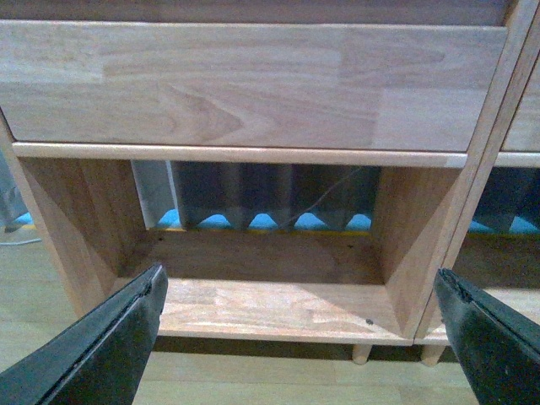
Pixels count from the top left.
Distance from the spot at [315, 83] to the spot at [425, 246] in inches? A rough figure will do.
12 inches
depth of the spot at [468, 311]
I need it in inches. A rough figure will do.
3 inches
What is the distance between the spot at [271, 24] and the spot at [262, 331], measured point to point in inches? A rough figure will do.
20 inches
Please tell me whether the spot at [189, 83] or the spot at [425, 246] is farther from the camera.
the spot at [425, 246]
I need to know which is nearer the camera, the spot at [446, 126] or the spot at [262, 331].
the spot at [446, 126]
The spot at [315, 83] is how far from the camera in inches? A rough figure will do.
14 inches
Give me the direct distance from the spot at [189, 83] to the spot at [446, 126]. I need it in inches. A rough figure will do.
11 inches
From where this photo was taken, how far away is the spot at [271, 24] in inches? A rough figure will do.
13 inches
